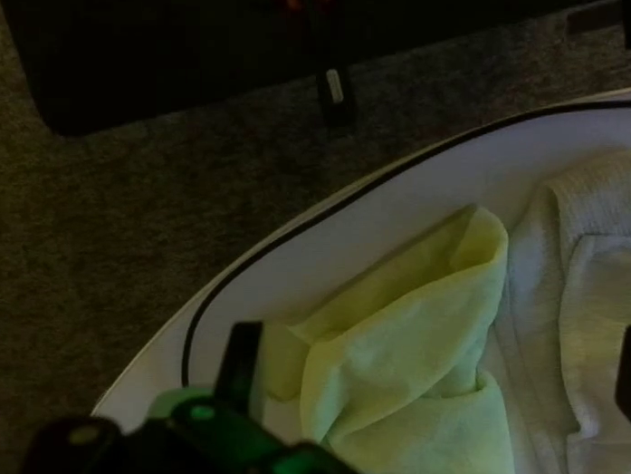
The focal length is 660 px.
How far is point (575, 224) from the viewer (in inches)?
19.41

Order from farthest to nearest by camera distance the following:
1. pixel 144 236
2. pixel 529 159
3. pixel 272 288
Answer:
1. pixel 144 236
2. pixel 272 288
3. pixel 529 159

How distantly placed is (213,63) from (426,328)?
24.8 centimetres

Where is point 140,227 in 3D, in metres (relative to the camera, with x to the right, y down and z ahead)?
(-0.354, -0.018, 1.351)

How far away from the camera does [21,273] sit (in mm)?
1375

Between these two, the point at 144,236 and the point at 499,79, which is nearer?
the point at 499,79

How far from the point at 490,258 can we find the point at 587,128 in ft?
0.410

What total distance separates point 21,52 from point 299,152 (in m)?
0.903

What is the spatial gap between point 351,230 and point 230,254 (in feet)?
2.795

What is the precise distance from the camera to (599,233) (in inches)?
19.64

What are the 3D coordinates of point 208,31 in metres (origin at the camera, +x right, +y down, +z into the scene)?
(-0.065, -0.125, 0.407)

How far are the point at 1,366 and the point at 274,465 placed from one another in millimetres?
1508

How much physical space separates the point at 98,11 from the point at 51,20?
3.0 centimetres

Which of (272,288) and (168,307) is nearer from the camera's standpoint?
(272,288)

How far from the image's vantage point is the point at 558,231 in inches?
19.97

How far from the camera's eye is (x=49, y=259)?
1.369 meters

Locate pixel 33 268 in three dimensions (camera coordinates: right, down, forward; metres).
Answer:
(-0.583, 0.066, 1.373)

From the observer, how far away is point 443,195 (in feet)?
1.720

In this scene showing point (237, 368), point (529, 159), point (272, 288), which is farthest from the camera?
point (272, 288)

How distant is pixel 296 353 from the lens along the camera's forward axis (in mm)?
559

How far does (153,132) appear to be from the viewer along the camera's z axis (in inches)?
51.40

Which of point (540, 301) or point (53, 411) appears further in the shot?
point (53, 411)

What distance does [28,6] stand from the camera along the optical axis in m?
0.410
